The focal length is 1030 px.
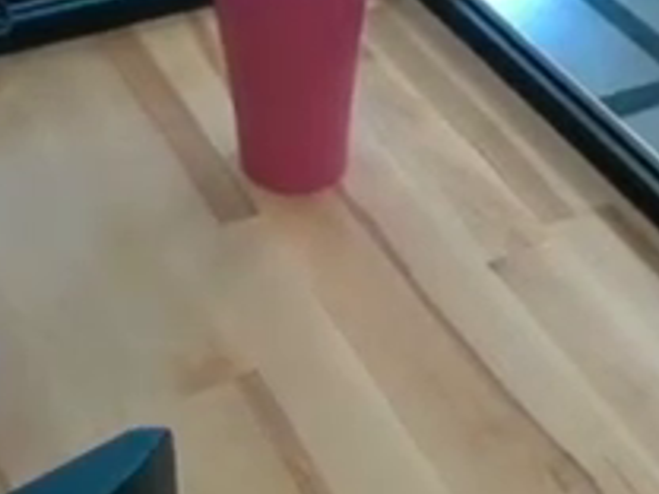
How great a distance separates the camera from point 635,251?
529mm

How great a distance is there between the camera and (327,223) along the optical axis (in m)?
0.54

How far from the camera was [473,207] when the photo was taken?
0.55m

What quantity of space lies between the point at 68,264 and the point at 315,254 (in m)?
0.12

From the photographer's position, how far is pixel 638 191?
1.810 feet

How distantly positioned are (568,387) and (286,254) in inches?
6.19

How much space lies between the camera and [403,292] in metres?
0.51

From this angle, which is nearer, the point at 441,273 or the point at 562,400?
the point at 562,400

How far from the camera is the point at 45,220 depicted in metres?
0.55

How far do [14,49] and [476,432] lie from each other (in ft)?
1.27

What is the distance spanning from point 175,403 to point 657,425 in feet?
0.70

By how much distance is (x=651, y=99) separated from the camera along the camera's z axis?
204.4 centimetres

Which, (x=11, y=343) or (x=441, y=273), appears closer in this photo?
(x=11, y=343)

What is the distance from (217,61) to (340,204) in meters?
0.15

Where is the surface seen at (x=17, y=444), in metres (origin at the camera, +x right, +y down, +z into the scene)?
(-0.132, 0.084, 0.445)

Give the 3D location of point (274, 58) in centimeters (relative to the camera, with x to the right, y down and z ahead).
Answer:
(-2.5, -8.9, 50.1)

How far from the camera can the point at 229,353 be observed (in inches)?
18.94

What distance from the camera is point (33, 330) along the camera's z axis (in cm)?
49.2

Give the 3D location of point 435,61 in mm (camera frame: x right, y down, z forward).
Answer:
(68, -116, 651)

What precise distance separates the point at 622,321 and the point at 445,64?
0.23 meters
